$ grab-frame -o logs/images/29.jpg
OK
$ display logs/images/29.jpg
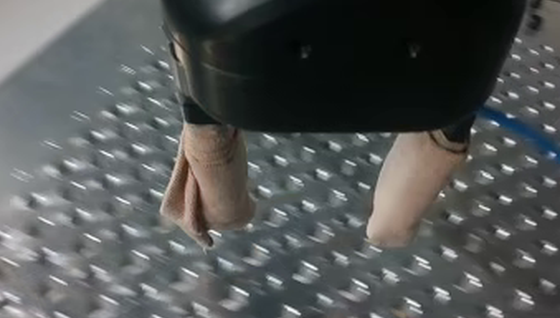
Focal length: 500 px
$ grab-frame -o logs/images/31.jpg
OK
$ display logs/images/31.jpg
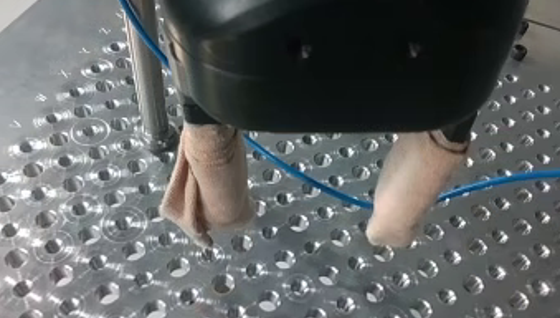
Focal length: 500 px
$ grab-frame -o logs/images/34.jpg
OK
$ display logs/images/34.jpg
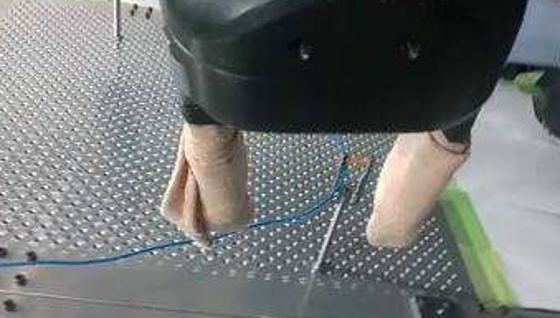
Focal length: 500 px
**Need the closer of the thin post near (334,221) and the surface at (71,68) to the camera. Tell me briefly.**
I'd say the thin post near (334,221).

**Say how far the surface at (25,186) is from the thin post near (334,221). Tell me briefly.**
approx 0.368 meters

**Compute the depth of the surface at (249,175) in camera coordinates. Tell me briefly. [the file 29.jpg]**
Roughly 0.221 meters.

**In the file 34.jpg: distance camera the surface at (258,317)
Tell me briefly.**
Maybe 0.517 meters.

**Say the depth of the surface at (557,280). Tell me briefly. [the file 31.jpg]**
The surface at (557,280) sits about 0.223 meters away.

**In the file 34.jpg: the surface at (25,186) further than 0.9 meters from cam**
Nope

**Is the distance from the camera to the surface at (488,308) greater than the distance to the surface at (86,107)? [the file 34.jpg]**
Nope

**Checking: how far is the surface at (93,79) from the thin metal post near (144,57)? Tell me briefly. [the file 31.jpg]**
Roughly 0.078 meters in a straight line.

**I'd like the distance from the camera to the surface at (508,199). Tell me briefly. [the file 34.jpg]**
I'd estimate 0.782 meters.

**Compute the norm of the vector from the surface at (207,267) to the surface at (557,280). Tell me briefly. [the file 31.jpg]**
They're about 0.156 meters apart.

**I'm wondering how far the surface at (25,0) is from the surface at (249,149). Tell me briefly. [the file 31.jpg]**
About 0.172 meters.

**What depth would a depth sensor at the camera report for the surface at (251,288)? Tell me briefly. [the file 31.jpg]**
0.204 meters, roughly.

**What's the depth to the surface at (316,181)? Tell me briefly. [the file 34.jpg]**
Looks like 0.718 meters.

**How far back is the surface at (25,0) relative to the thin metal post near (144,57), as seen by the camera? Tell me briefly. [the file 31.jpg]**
The surface at (25,0) is 0.100 meters farther back.

